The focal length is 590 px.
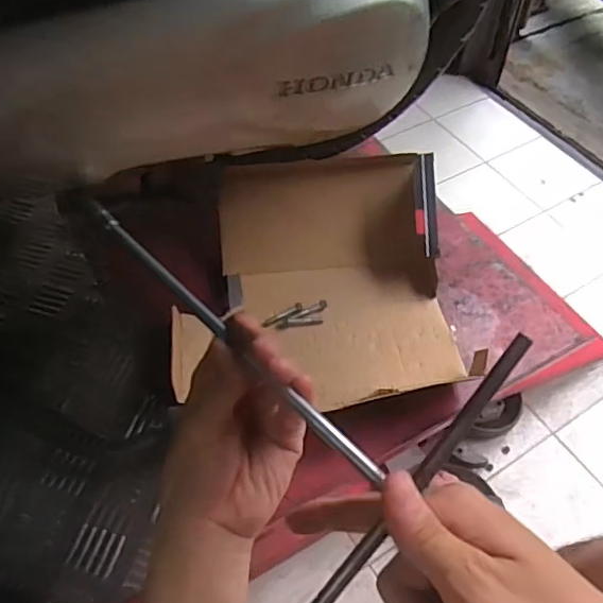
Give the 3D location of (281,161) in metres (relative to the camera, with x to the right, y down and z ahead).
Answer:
(-0.020, -0.141, 0.599)

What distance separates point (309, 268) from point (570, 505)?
0.648 meters

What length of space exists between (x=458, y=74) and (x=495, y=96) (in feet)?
0.359

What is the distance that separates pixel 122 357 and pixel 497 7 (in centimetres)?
134.0

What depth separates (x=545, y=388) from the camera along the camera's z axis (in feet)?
3.382

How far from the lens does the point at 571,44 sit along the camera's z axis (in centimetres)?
172.0

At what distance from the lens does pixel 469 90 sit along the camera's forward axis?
1.501 m

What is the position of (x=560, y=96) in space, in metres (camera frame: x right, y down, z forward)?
(0.687, -0.546, 1.576)

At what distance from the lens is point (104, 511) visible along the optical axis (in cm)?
45.2

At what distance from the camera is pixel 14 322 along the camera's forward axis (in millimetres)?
550

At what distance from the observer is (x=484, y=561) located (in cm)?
22.8

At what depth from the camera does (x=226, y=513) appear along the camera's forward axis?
1.054 feet

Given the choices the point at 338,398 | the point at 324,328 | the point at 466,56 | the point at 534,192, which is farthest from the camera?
the point at 466,56

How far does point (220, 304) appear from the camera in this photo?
585 mm

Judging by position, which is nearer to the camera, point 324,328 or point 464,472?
point 324,328

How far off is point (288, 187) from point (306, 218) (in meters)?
0.035

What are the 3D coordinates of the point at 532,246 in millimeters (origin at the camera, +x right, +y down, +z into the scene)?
(496, -118, 1275)

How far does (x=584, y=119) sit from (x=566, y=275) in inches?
21.68

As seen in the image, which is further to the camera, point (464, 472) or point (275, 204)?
point (464, 472)

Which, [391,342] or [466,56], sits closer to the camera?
[391,342]

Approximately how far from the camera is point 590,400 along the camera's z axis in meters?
1.045

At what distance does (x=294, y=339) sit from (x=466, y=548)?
13.50 inches

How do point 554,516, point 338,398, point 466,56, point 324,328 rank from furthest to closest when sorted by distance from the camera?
point 466,56 > point 554,516 > point 324,328 > point 338,398
